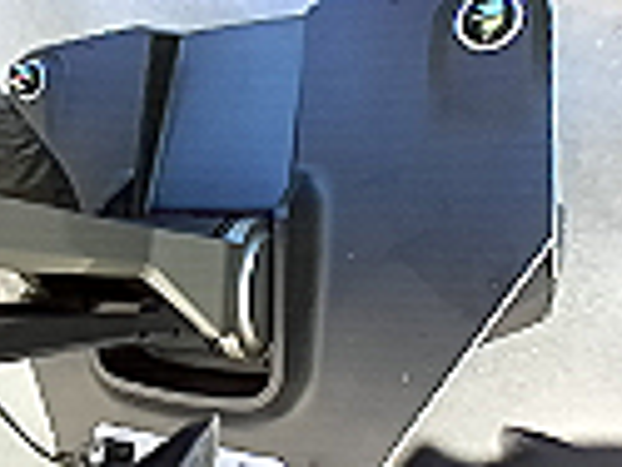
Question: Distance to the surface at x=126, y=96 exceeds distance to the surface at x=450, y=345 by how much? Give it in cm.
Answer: Close to 12.1 centimeters.

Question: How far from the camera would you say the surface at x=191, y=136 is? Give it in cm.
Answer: Around 47.6 centimeters.

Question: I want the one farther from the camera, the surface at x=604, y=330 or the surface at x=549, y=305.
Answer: The surface at x=604, y=330.

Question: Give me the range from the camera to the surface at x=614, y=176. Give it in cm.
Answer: It's 61.3 centimeters away.

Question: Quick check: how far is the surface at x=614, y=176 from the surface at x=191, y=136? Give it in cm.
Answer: My estimate is 55.2 centimeters.

